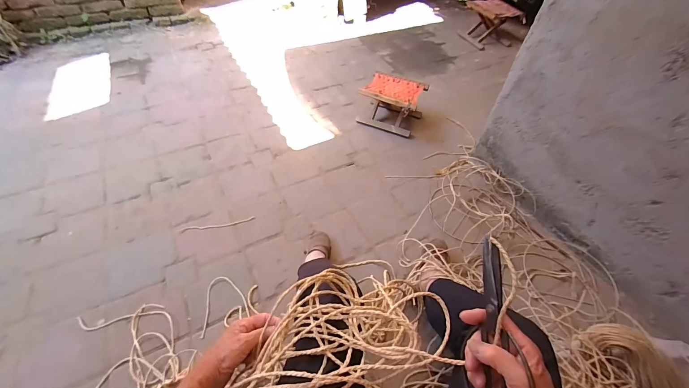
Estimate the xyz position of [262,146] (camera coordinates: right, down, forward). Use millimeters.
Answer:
(-390, -228, 1421)

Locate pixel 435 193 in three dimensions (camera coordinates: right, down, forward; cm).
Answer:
(38.7, -0.3, 127.2)

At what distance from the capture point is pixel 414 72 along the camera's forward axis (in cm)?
196.4

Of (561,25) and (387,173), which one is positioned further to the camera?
(387,173)

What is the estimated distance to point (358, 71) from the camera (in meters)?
1.941

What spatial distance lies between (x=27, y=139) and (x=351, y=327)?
1.866 meters

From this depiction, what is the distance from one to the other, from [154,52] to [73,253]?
161.2 centimetres

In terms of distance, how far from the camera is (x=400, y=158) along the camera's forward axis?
1370mm

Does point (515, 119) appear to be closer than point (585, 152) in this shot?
No

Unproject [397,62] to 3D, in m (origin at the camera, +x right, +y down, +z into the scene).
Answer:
(0.368, -0.911, 2.064)

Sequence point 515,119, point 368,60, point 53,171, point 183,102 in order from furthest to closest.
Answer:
point 368,60 > point 183,102 > point 53,171 > point 515,119

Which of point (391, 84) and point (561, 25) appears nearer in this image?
point (561, 25)

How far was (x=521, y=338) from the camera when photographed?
1.096 ft

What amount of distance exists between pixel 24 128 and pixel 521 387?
7.052ft

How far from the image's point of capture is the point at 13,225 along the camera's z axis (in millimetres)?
1036

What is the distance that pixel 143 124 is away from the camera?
1487mm

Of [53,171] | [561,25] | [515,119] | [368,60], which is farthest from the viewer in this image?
[368,60]

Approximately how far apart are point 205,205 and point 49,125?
1.053 metres

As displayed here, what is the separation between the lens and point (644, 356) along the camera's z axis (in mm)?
734

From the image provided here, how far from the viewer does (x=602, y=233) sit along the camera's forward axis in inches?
39.94

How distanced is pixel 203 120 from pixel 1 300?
3.323 feet

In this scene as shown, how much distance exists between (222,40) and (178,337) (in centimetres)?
207.9

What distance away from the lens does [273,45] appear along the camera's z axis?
2192mm
